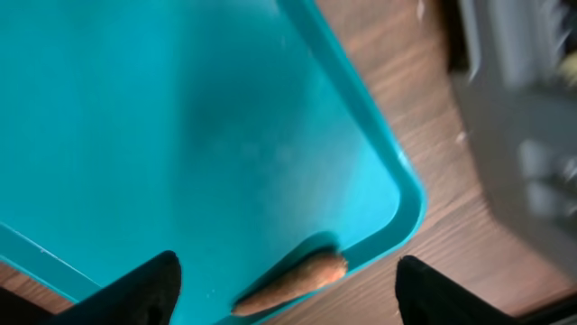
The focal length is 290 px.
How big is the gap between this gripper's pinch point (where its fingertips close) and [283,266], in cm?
19.0

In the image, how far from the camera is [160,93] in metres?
0.193

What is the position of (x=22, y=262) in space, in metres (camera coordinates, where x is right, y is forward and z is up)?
(-0.220, 0.240, -0.082)

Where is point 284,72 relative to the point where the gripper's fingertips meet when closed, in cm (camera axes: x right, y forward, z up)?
(-0.2, 9.6, 9.2)

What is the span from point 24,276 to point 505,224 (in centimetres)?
42.2

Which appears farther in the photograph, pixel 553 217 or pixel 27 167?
pixel 27 167

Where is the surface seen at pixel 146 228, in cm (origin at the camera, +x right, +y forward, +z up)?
(-12.0, 24.4, -5.5)

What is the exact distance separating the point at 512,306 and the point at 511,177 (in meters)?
0.225

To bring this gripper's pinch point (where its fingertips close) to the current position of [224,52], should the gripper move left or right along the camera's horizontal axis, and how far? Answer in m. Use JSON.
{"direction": "left", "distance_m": 0.040}

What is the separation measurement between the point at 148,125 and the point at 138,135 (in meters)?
0.012

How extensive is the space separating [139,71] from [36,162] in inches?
4.29

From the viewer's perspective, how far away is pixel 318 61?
18.9cm

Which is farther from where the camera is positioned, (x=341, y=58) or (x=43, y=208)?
(x=43, y=208)

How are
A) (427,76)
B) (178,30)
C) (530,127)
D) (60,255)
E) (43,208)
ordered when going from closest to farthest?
(530,127) → (178,30) → (427,76) → (43,208) → (60,255)

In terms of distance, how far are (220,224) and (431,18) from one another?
0.214 meters

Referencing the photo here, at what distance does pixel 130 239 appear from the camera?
0.814 ft

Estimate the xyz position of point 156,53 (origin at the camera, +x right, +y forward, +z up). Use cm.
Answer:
(-8.3, 18.2, 6.8)

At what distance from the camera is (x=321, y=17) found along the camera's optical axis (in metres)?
0.166

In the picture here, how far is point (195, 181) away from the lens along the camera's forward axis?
0.226 m

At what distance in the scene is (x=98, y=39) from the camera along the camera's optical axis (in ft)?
0.579

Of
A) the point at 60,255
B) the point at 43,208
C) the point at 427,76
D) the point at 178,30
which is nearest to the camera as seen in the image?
the point at 178,30

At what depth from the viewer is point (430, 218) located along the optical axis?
26.0 centimetres

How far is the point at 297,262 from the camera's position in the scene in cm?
27.4

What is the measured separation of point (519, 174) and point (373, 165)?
9.2 cm

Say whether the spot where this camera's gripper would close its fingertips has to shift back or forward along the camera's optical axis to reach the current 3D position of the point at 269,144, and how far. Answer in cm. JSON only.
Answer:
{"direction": "forward", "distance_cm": 12.0}

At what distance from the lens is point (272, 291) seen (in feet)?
0.905

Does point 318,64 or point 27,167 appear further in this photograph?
point 27,167
